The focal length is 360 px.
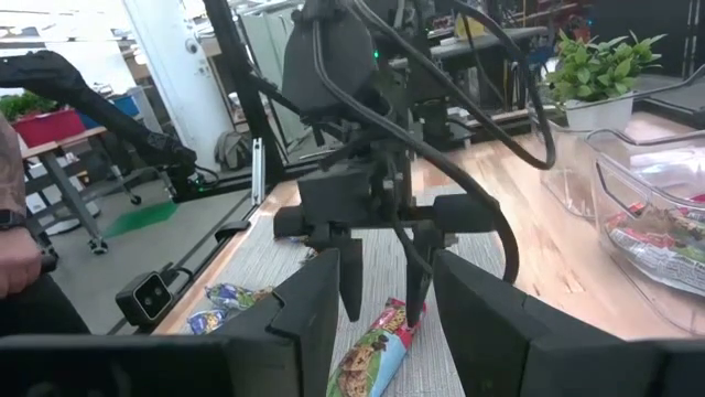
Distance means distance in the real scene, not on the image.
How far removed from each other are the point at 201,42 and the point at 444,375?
4.233 metres

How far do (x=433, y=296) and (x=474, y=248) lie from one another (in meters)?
0.086

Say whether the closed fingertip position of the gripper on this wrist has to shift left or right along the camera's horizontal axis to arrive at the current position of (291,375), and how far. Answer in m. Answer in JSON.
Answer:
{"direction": "left", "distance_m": 0.020}

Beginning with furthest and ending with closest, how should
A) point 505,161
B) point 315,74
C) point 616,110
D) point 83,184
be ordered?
point 83,184 → point 505,161 → point 616,110 → point 315,74

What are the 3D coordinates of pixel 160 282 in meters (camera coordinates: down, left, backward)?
(0.102, 0.239, -0.438)

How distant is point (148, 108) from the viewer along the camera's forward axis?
356.1 centimetres

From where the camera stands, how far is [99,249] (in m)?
3.004

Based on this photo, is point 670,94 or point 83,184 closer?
point 670,94

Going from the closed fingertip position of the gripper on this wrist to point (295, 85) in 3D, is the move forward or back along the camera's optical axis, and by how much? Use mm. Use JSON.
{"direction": "forward", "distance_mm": 116}

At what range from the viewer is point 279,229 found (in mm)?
319

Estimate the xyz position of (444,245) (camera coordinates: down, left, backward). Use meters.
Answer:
(0.034, -0.068, -0.267)

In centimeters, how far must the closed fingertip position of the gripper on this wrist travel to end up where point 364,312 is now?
25.2

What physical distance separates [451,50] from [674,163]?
87.5cm

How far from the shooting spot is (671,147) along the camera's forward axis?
345 millimetres

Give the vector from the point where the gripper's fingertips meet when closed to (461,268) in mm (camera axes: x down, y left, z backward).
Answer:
(-1, -16, 19)

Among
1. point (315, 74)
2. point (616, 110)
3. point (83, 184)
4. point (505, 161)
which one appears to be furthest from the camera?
point (83, 184)

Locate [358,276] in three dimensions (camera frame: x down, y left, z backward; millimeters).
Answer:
(65, -4, -308)

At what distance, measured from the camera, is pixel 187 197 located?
865 millimetres

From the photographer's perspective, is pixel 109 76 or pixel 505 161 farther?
pixel 109 76

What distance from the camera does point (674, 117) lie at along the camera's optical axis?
22.23 inches

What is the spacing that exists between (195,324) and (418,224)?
0.268 meters

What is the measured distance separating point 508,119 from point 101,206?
4.562 meters

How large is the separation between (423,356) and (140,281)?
0.335 metres

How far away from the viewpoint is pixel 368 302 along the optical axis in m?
0.356

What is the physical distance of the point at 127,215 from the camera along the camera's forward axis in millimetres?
3736

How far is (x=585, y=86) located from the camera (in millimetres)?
511
